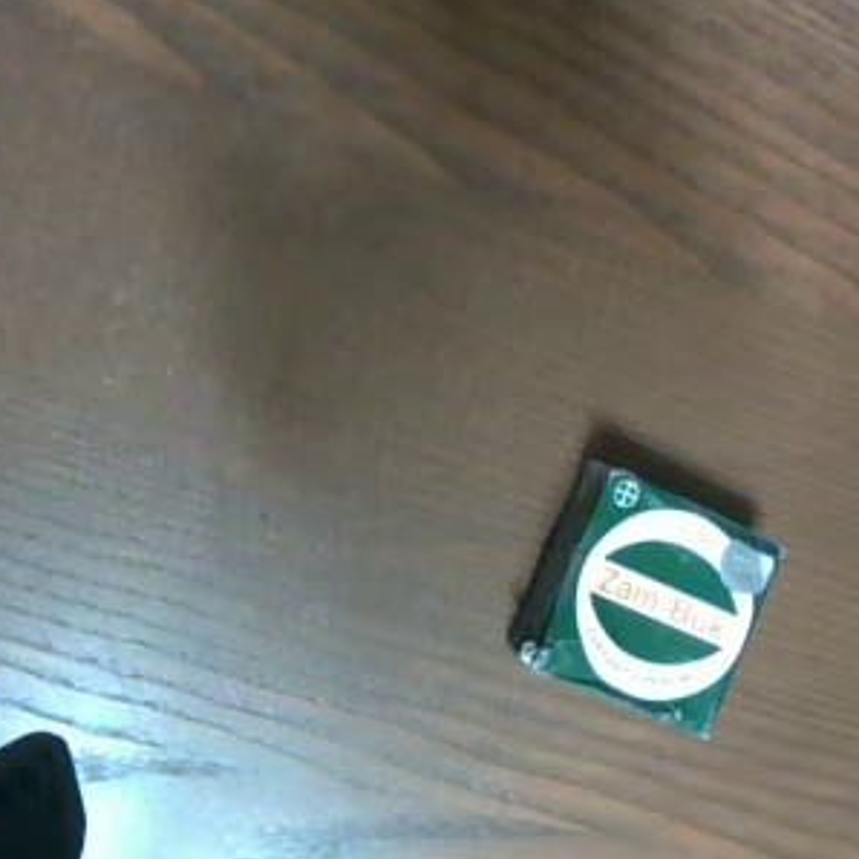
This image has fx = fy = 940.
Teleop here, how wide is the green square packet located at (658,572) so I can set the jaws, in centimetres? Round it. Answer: approx. 6 centimetres
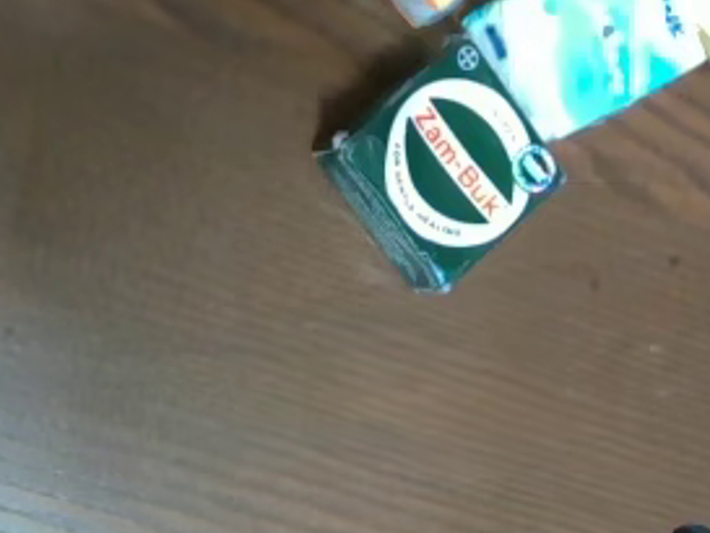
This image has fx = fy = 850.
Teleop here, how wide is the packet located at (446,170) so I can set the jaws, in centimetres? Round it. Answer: approx. 6 centimetres
